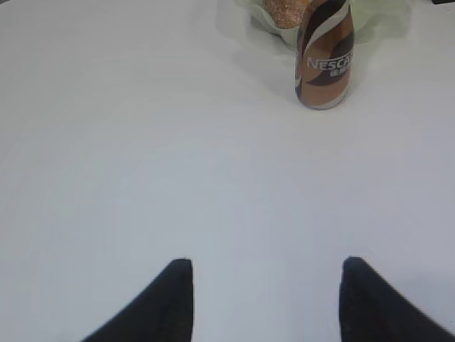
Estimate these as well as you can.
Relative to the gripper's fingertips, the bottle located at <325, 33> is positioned 0.057 m to the right, 0.057 m up and 0.310 m forward.
